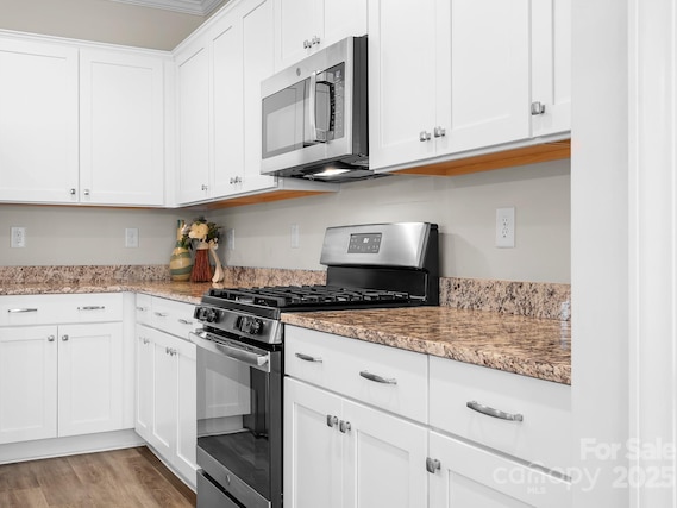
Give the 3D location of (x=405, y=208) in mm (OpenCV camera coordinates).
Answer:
(258, -175, 2679)

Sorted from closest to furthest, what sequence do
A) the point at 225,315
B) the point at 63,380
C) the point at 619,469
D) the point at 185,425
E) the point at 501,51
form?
the point at 619,469, the point at 501,51, the point at 225,315, the point at 185,425, the point at 63,380

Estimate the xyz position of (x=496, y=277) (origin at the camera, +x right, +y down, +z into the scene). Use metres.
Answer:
(0.51, 0.08, 2.26)

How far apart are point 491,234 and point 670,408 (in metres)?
1.37

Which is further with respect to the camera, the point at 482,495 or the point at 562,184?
the point at 562,184

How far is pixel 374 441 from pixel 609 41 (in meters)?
1.10

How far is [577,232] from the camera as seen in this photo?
1076 millimetres

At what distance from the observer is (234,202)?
3995 mm

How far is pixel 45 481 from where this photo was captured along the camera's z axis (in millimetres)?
3306

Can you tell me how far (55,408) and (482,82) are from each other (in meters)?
2.92

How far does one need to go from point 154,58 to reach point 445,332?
3174 mm

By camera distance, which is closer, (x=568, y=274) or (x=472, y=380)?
(x=472, y=380)

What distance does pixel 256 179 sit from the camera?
3117 millimetres

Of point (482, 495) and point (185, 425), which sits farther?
point (185, 425)

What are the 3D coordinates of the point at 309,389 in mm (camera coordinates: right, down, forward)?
(-84, 397, 2014)

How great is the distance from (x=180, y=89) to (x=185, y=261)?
106cm

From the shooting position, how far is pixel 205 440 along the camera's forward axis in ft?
8.90

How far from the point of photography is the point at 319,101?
2.42m

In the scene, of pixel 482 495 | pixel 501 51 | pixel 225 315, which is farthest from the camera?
pixel 225 315

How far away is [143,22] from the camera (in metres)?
4.34

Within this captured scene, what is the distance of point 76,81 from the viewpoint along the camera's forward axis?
397 cm

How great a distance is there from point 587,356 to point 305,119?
1.77 meters

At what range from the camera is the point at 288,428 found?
2118 mm
